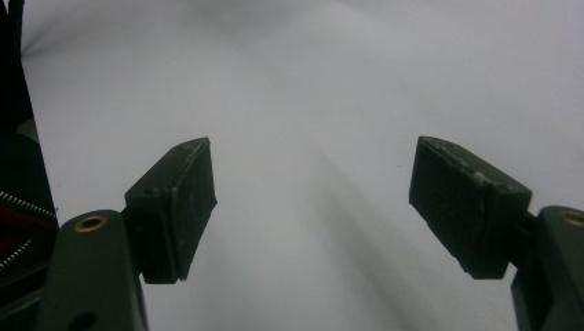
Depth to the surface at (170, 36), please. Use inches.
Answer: 11.2
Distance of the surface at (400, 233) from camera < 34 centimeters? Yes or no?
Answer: yes
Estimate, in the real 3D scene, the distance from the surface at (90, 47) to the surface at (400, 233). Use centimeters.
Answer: 34.2
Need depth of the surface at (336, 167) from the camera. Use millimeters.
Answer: 169
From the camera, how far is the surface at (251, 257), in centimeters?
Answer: 15.2
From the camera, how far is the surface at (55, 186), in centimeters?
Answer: 21.2
